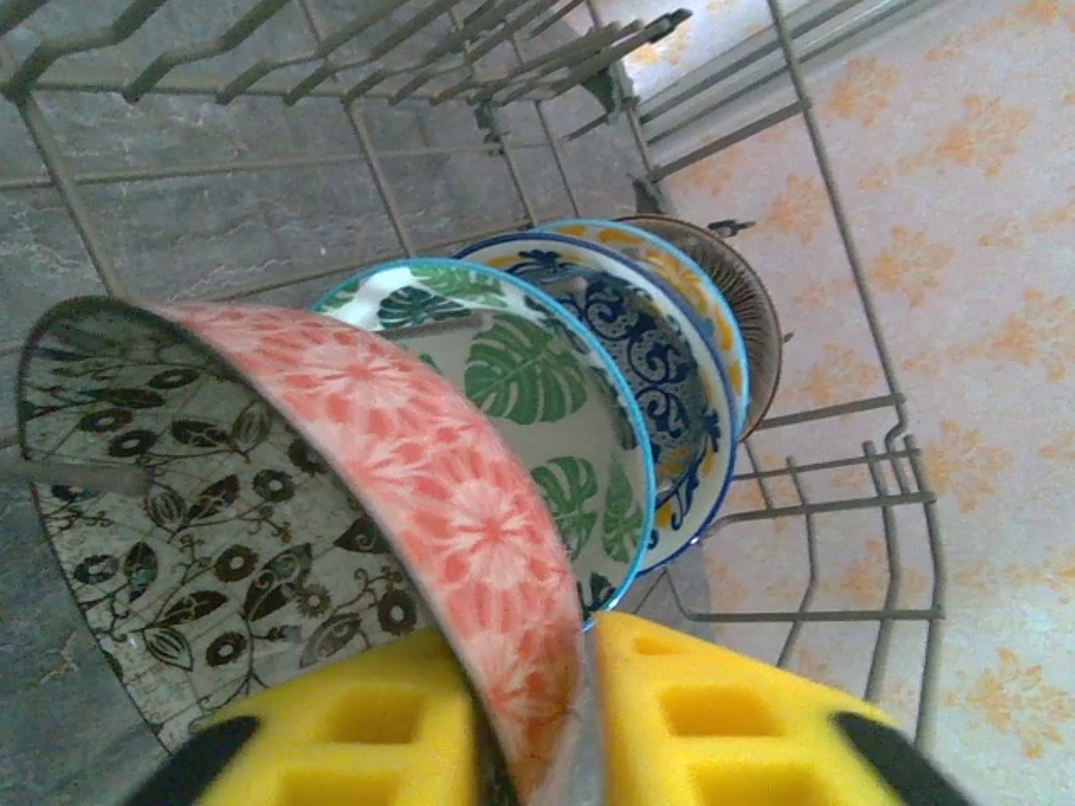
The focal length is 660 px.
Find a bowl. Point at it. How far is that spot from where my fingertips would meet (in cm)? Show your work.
Where the fingertips would meet: at (546, 644), depth ≈ 9.3 cm
Bowl: at (498, 336), depth ≈ 22.2 cm
Forward = object depth - fingertip depth = 22.2 - 9.3 = 12.9 cm
Right of the fingertips ≈ -1.6 cm
Down from the fingertips ≈ -5.6 cm
Straight-line distance = sqrt(forward^2 + right^2 + down^2) = sqrt(12.9^2 + (-1.6)^2 + (-5.6)^2) = 14.2 cm
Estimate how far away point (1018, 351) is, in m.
0.409
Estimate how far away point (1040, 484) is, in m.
0.395
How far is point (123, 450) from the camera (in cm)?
12.9
